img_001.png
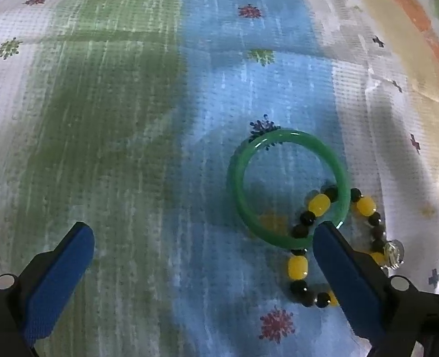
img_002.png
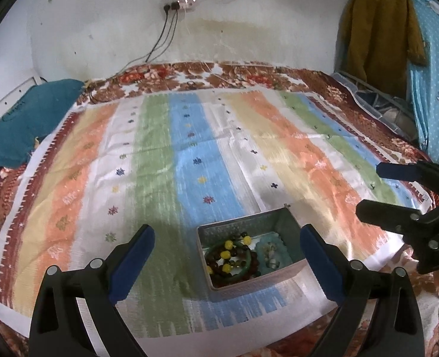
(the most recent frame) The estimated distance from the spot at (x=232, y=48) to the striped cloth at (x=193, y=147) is 80.6 centimetres.
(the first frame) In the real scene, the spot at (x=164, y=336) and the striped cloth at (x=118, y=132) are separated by 11.4 centimetres, point to point.
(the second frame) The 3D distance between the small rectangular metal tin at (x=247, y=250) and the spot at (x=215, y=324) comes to 11.8 centimetres.
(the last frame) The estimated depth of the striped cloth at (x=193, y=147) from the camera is 45.3 centimetres.
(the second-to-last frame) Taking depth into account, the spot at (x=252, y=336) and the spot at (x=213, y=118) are 12.9 centimetres apart.
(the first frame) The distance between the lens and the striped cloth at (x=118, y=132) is 14.9 centimetres.
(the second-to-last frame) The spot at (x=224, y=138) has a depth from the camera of 16.4 centimetres.
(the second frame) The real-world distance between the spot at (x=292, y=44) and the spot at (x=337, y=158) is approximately 91.9 centimetres.
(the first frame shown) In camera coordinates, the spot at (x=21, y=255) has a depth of 11.3 centimetres.
